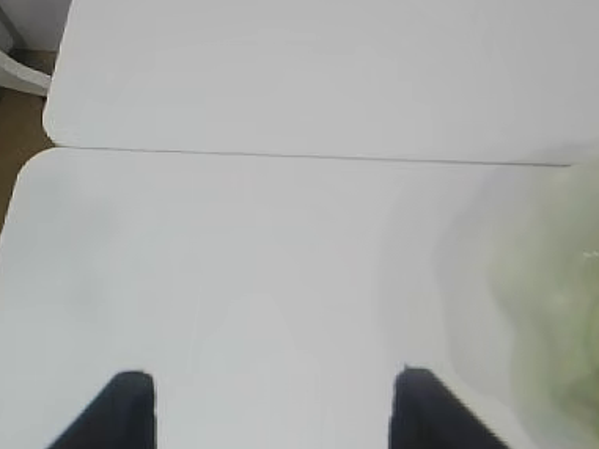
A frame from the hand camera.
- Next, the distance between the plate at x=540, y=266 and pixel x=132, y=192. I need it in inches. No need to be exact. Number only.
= 11
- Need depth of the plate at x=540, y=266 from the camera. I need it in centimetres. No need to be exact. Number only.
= 49
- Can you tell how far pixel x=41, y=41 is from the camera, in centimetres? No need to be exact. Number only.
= 151
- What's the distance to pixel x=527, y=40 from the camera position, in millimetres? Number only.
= 568
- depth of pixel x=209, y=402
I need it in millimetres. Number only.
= 483
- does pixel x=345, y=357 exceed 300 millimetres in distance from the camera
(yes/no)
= Yes.
